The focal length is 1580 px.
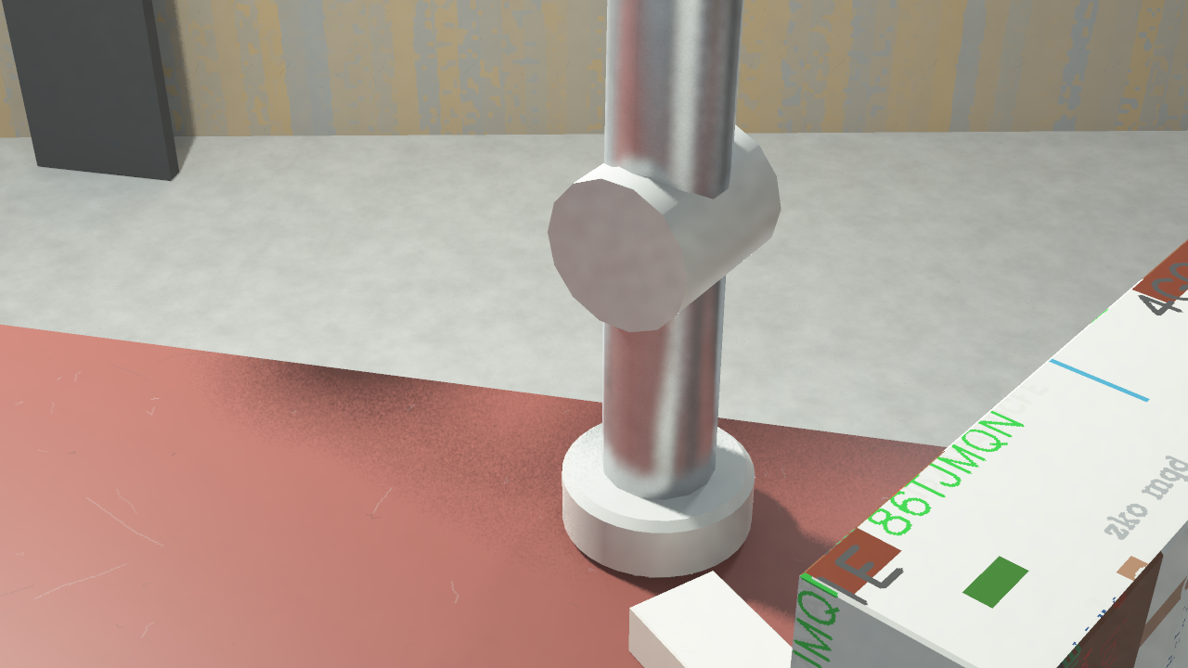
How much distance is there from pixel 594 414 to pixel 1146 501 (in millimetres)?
541

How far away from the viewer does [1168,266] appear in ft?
1.322

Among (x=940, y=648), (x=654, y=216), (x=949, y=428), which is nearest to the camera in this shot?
(x=940, y=648)

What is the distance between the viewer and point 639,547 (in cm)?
73.1

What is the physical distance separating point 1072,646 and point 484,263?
2557mm

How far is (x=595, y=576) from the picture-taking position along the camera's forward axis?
74.5cm

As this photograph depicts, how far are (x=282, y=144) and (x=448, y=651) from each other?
103.57 inches

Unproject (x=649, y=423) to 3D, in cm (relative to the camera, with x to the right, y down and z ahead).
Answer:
(2.5, 4.1, 71.5)

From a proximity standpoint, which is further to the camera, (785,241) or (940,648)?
(785,241)

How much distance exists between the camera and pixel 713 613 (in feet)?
2.248

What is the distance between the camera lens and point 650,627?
26.71 inches

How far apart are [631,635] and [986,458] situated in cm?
38.1

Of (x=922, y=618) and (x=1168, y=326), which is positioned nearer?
(x=922, y=618)

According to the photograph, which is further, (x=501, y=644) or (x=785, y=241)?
(x=785, y=241)

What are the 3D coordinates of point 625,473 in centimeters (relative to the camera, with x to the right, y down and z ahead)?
(1.5, 6.5, 73.7)

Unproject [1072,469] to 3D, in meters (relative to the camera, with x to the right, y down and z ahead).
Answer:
(0.101, 0.029, 0.333)

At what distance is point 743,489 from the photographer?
74.6 cm

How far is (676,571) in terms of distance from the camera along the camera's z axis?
0.738m

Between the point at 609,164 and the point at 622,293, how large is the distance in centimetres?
5.5

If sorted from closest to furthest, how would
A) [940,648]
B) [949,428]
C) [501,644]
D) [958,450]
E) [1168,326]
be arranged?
[940,648] < [958,450] < [1168,326] < [501,644] < [949,428]

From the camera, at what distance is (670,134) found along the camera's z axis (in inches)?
24.95

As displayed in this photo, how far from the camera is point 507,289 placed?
2.748 m

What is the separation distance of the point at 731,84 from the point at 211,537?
13.40 inches
